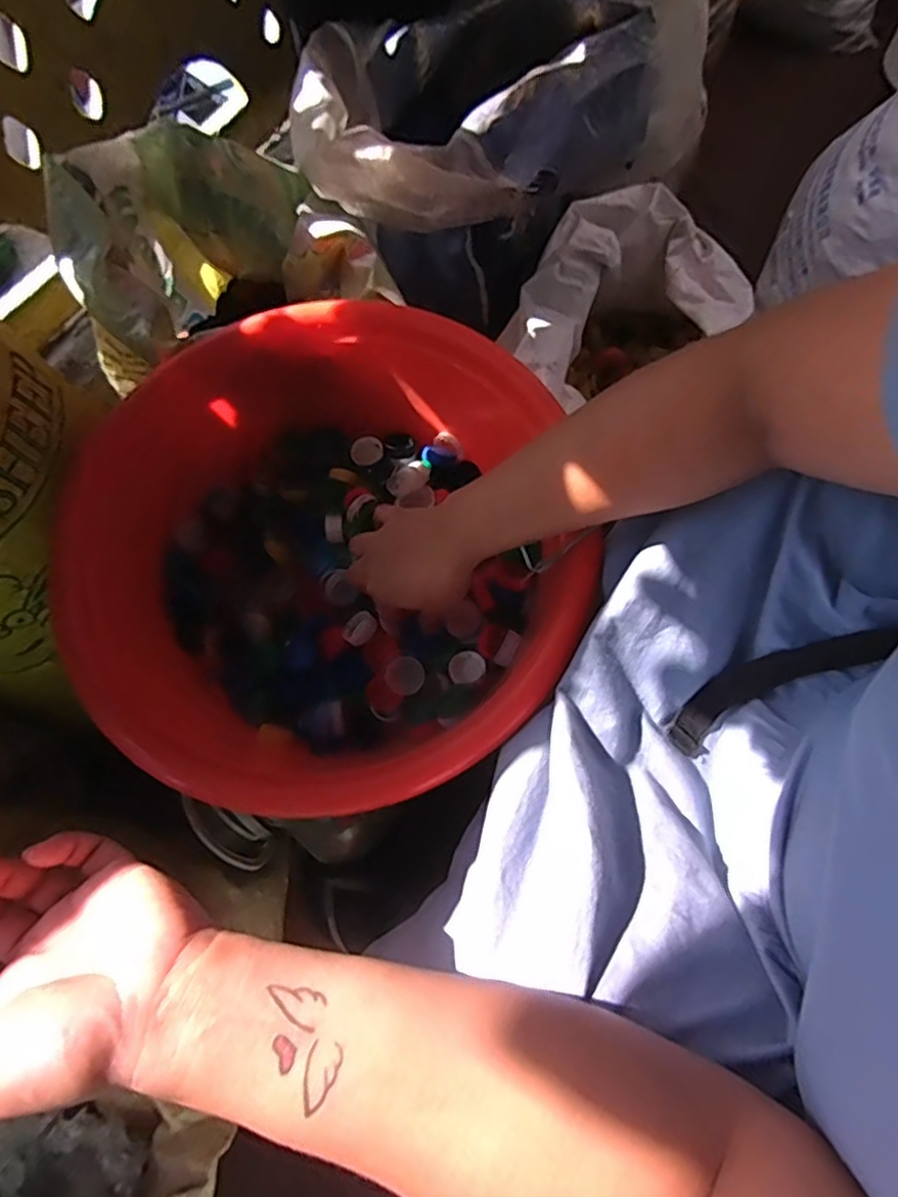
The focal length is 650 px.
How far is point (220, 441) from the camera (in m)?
0.46
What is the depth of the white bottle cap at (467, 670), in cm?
53.2
